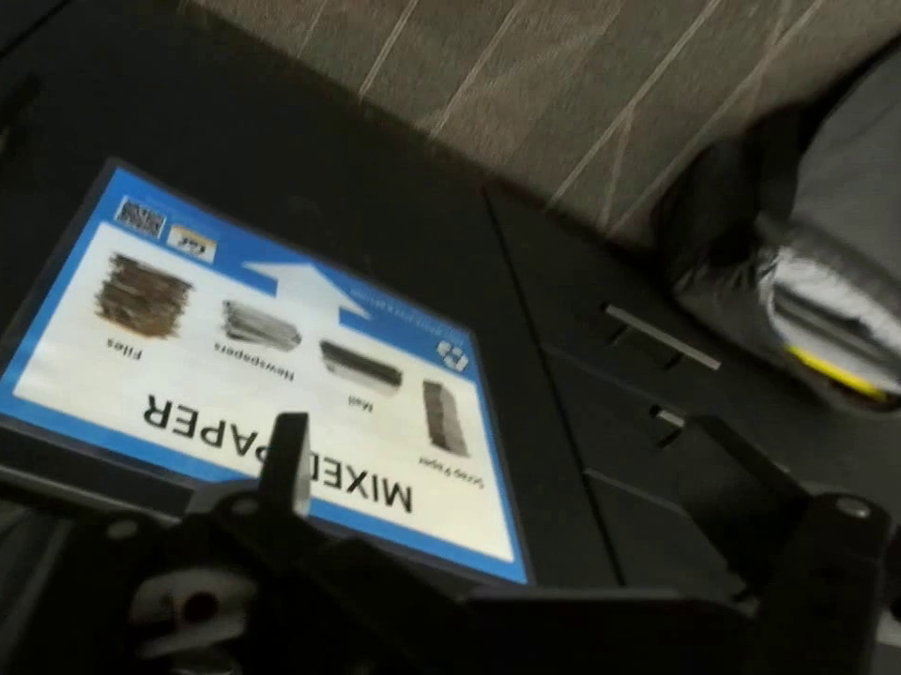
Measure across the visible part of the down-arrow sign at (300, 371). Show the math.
Physical size ≈ 27.6 cm
Edge pixels: (50, 285), (495, 439)
Apparent size = √((495 − 50)² + (439 − 285)²) = 471 px
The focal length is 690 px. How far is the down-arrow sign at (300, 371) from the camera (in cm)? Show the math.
Distance = focal length × physical size / apparent size = 690 × 27.6 / 471 = 40.4 cm
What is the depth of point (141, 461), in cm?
29.4
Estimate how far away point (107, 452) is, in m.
0.288
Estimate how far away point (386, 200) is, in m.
0.624
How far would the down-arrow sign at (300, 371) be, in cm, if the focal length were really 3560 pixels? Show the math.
Distance = focal length × physical size / apparent size = 3560 × 27.6 / 471 = 208.6 cm
